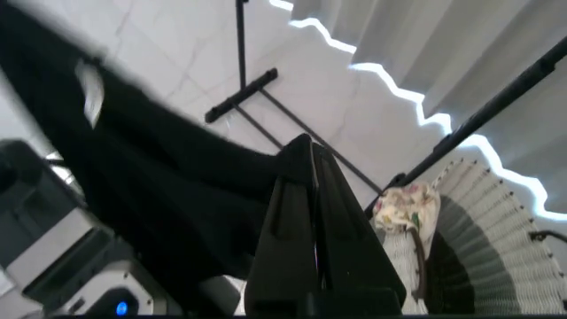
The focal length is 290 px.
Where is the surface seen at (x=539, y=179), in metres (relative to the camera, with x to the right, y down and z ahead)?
(1.058, 0.086, 1.155)

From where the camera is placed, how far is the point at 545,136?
1040mm

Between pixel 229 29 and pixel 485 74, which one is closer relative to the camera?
pixel 485 74

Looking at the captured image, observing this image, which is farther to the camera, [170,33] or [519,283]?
[170,33]

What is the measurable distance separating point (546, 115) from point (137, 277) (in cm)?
134.1

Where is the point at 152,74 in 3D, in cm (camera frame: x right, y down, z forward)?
(-57.7, -37.6, 128.0)

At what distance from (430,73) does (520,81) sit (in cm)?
81.7

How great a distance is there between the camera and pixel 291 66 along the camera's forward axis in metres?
1.373

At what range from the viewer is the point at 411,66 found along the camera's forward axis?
1.242 meters

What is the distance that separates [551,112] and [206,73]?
52.97 inches

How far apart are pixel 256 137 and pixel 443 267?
2.653 ft

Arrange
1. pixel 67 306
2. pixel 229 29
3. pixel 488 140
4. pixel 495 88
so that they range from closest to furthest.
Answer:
pixel 67 306
pixel 495 88
pixel 488 140
pixel 229 29

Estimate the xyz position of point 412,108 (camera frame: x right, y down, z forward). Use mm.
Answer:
(605, -232, 1319)

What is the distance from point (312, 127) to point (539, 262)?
2.753 ft

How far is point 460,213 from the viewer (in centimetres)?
80.5

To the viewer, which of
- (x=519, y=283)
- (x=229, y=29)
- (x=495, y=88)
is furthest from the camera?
(x=229, y=29)

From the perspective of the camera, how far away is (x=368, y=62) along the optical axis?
1381 mm

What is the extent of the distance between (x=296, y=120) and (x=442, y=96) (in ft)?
2.038

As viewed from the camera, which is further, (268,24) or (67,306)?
(268,24)

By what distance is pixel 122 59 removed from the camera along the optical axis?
1301 mm

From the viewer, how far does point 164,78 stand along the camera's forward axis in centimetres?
127.9

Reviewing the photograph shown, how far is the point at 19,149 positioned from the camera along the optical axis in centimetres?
52.7

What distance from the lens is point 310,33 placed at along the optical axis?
4.817 ft
